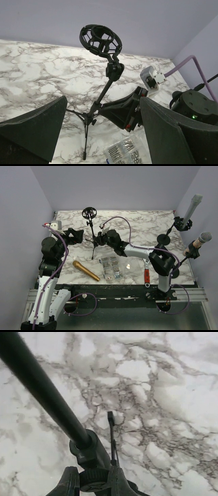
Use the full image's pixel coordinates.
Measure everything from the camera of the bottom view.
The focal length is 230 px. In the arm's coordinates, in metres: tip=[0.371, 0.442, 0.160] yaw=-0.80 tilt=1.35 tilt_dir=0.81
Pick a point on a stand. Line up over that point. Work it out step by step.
Stand: at (25, 366)
Going straight down, the gripper lands at: (97, 474)
Gap right in the picture ≈ -0.006 m
Gap up in the picture ≈ 0.010 m
Picture right, in the arm's axes = (cos(yaw), sin(yaw)) = (cos(-0.80), sin(-0.80)) = (0.697, -0.717)
Picture up, in the arm's axes = (-sin(yaw), cos(yaw)) = (0.717, 0.697)
Move = gap right * picture right + gap up * picture up = -0.006 * (0.697, -0.717) + 0.010 * (0.717, 0.697) = (0.003, 0.011) m
Target = tip + move = (0.371, 0.442) + (0.003, 0.011) = (0.374, 0.453) m
Distance to move = sqrt(0.003^2 + 0.011^2) = 0.011 m
Lined up before the move (within 0.02 m)? 0.011 < 0.02, so yes
